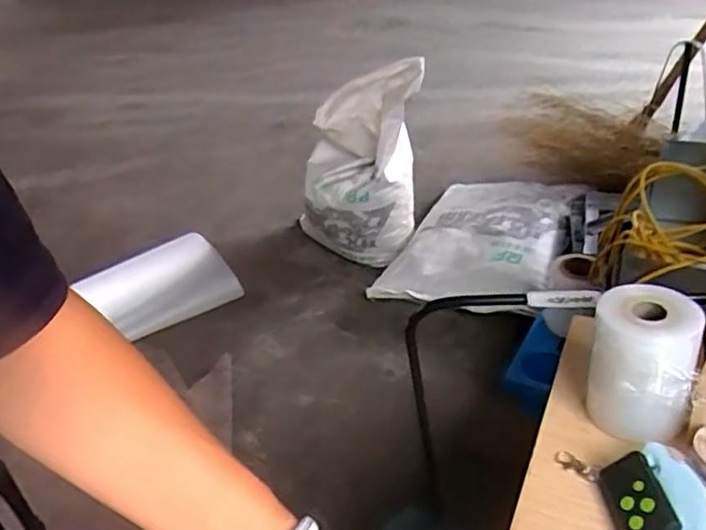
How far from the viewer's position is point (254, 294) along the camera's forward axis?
2.031 m

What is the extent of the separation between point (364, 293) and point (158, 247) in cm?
69.5

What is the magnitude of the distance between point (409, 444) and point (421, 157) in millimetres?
1366

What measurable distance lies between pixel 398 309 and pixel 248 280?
568mm

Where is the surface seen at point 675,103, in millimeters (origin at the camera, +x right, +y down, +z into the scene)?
(986, -495, 2000)

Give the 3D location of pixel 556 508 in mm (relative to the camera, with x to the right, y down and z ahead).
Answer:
(145, 174, 472)

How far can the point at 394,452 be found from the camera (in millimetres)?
1416

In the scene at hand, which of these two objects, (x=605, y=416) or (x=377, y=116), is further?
(x=377, y=116)

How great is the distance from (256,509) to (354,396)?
1285mm

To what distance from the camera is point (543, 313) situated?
152.0 cm

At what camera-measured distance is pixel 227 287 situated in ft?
6.497

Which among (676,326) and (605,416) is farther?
(605,416)

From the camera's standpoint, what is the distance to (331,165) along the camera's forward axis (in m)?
1.934

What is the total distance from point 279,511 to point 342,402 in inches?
50.16

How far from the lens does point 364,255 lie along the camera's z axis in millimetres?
2034

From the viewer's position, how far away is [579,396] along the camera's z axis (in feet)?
1.856

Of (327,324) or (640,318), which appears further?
(327,324)

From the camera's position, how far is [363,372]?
1676 millimetres

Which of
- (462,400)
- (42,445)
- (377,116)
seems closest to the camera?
(42,445)

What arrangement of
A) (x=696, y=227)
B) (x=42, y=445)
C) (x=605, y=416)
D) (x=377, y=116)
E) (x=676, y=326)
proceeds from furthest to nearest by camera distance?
(x=377, y=116)
(x=696, y=227)
(x=605, y=416)
(x=676, y=326)
(x=42, y=445)

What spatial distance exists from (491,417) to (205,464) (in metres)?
1.306

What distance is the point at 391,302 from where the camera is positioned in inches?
71.88

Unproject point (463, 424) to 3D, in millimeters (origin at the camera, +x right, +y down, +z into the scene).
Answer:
(260, 377, 1554)
